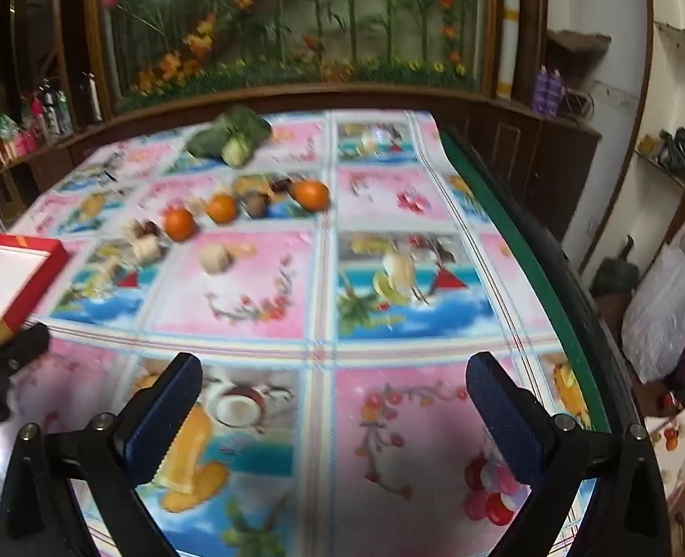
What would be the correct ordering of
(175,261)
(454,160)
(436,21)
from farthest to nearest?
(436,21) → (454,160) → (175,261)

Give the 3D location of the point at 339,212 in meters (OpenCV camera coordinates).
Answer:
(-0.002, -0.066, 0.309)

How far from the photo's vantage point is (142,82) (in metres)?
0.970

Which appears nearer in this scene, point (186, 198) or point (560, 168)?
point (186, 198)

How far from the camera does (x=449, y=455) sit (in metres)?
0.139

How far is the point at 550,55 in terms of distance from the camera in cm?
83.8

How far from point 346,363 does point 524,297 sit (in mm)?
153

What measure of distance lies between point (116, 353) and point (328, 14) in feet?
4.221

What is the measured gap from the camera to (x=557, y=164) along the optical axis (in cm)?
103.6

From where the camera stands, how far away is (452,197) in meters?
0.336

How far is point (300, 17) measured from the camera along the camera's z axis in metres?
0.888

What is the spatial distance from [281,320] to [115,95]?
1538mm

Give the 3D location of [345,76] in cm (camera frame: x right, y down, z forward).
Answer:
(1.7, -77.5, 102.5)

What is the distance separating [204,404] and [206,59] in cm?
132.7

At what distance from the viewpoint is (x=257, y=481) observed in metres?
0.129

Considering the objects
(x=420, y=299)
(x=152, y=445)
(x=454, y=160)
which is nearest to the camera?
(x=152, y=445)

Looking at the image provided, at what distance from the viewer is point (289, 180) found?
1.107ft

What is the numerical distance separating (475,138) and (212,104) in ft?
3.535

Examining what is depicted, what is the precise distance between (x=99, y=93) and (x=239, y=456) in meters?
1.612

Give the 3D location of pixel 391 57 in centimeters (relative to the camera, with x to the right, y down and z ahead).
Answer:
(20.2, -87.3, 100.9)

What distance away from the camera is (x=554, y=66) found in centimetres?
85.6

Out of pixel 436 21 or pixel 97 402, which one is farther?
pixel 436 21

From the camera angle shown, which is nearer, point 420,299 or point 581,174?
point 420,299
